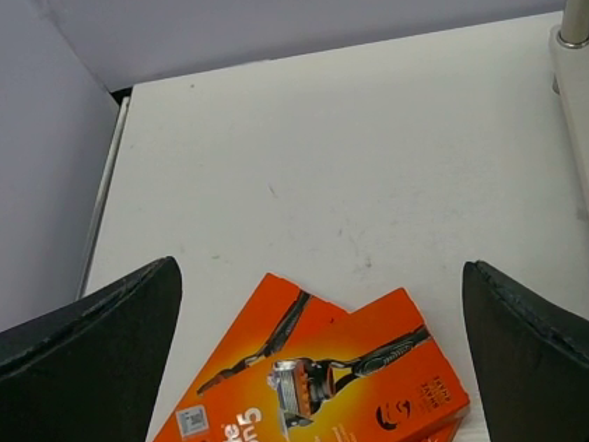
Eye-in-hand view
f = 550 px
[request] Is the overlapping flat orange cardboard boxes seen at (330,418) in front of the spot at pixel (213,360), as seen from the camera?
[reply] yes
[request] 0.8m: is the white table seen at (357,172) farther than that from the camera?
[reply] no
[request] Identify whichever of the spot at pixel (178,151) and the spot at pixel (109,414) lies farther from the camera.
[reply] the spot at pixel (178,151)
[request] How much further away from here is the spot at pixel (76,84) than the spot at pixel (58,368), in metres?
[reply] 0.568m
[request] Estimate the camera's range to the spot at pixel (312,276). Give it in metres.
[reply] 0.503m
